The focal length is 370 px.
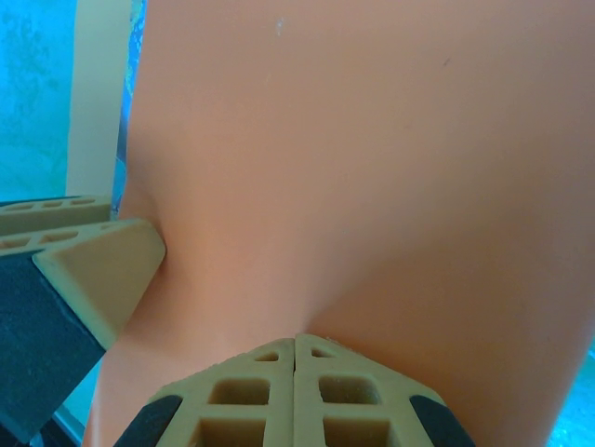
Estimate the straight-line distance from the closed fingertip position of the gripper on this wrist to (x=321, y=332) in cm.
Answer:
0.8

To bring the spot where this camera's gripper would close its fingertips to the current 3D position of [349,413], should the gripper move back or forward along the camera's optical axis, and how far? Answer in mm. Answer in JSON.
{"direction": "back", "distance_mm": 35}

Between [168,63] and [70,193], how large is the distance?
25.2cm

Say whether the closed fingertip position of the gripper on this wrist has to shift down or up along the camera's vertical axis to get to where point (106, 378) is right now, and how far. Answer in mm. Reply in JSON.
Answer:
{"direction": "down", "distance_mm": 30}

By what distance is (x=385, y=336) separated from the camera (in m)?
0.09

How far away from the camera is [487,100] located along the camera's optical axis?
2.69 inches

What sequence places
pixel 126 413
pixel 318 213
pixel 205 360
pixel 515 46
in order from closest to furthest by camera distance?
pixel 515 46, pixel 318 213, pixel 205 360, pixel 126 413

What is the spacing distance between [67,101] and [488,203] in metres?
0.35

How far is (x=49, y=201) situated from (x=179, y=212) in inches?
3.30

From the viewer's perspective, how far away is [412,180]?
8.1 cm

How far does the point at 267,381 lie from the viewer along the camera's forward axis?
71mm

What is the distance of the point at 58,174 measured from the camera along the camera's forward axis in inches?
12.85

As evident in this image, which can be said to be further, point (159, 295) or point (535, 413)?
point (159, 295)

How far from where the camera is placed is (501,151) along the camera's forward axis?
0.07 meters

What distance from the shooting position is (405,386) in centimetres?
6.7

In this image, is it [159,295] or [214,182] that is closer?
[214,182]

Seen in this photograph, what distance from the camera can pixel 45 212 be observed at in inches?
5.96

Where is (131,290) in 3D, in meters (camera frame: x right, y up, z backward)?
(-0.052, -0.022, -0.115)

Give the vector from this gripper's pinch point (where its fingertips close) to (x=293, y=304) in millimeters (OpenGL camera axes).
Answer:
(-1, 11, -6)

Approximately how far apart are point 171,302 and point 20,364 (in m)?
0.04

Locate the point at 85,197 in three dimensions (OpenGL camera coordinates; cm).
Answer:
(-9.8, 1.1, -17.1)

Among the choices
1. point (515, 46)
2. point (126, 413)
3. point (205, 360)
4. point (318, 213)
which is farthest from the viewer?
point (126, 413)

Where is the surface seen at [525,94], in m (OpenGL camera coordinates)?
(0.041, 0.023, -0.065)

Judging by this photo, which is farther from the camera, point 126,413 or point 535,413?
point 126,413

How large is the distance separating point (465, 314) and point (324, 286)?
3.3 cm

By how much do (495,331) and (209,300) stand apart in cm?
8.0

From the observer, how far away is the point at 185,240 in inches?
4.75
